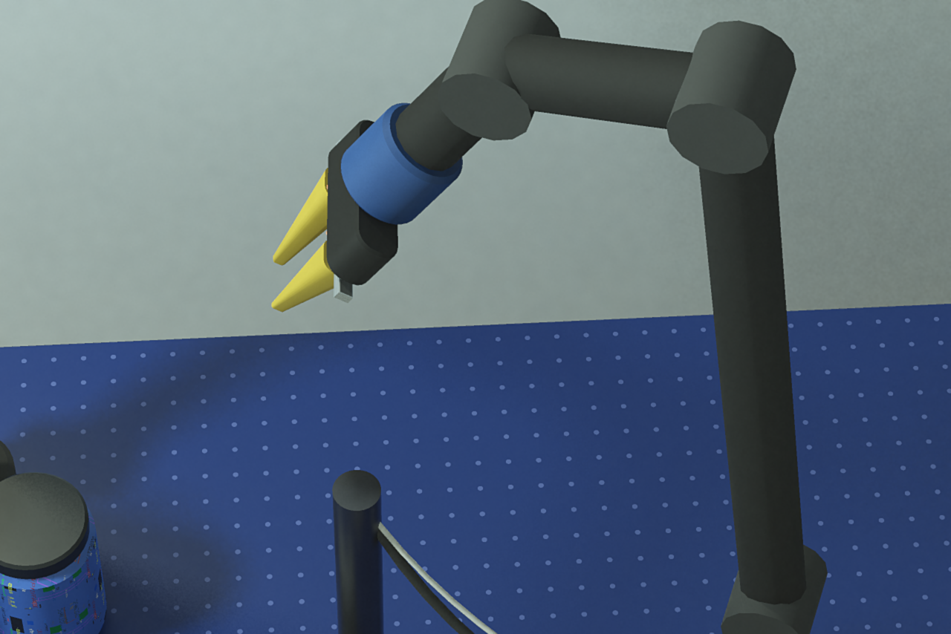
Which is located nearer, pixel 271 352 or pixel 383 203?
pixel 383 203

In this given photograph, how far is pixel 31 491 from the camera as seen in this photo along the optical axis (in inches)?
84.31

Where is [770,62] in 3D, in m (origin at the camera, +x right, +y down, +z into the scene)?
(0.147, -0.127, 1.670)

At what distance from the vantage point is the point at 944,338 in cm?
236.7

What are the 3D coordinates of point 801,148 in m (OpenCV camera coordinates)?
(0.265, -0.137, 2.724)

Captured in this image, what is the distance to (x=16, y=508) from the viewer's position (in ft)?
6.999

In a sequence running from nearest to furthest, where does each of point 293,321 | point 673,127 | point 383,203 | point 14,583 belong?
point 673,127, point 383,203, point 14,583, point 293,321

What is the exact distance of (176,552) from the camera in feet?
7.395

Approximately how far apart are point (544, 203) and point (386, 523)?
1.823 feet

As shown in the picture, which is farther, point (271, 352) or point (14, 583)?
point (271, 352)

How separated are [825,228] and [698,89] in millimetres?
1171

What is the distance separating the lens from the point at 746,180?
170.3cm

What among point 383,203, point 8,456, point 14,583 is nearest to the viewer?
point 383,203

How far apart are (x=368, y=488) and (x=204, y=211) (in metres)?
0.871

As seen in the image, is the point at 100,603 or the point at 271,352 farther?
the point at 271,352

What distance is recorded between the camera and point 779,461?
189.6 cm

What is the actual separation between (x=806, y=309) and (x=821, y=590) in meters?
0.886

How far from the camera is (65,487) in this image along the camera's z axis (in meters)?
2.143

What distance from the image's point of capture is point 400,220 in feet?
6.086

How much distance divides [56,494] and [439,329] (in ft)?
1.141

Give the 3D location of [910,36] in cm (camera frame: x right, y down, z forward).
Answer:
(34.1, -22.0, 261.9)

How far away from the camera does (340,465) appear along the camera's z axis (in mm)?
2297

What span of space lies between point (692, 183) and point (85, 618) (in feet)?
2.562
